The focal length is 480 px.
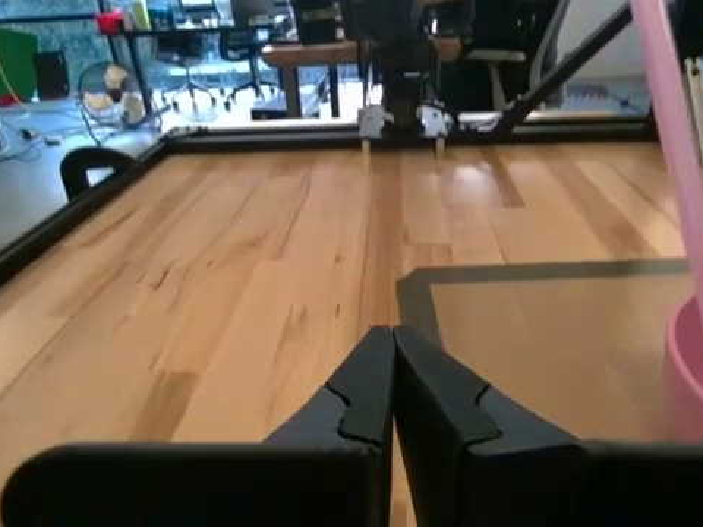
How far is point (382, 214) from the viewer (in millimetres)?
525

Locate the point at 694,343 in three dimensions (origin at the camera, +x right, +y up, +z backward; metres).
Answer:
(0.185, -0.043, -0.253)

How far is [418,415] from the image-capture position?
80mm

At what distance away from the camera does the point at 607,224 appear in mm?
475

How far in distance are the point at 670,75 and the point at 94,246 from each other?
517 millimetres

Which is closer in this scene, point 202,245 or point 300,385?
point 300,385

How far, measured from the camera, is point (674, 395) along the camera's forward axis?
0.693 feet

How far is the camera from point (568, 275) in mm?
400

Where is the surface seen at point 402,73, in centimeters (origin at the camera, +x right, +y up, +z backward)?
(7.1, 26.7, -66.9)

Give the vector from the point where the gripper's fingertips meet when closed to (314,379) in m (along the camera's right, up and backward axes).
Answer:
(-0.034, -0.056, -0.201)

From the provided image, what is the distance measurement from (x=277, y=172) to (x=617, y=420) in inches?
20.50

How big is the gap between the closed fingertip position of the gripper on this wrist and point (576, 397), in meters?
0.225

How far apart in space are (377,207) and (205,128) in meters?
0.420

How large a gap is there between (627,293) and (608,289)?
14 mm

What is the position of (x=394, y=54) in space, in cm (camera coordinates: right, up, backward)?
(5.9, 28.8, -65.5)

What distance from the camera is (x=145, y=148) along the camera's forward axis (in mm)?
724

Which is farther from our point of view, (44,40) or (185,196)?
(44,40)

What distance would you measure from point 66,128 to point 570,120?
4765 mm

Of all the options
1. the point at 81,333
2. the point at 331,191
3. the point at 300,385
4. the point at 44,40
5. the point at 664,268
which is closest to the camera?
the point at 300,385

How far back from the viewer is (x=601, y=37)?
62.3cm

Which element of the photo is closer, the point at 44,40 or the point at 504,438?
the point at 504,438

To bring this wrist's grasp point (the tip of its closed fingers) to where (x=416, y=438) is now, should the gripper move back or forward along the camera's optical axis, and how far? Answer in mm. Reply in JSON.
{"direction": "back", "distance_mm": 27}

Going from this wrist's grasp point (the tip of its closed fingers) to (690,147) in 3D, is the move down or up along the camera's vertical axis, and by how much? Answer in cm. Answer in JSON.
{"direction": "up", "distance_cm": 4.7}

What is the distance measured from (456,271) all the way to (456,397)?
0.354 meters

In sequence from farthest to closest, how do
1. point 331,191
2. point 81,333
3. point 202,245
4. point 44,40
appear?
1. point 44,40
2. point 331,191
3. point 202,245
4. point 81,333

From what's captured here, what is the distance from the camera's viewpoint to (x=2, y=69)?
14.212ft

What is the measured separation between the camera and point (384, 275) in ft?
1.364
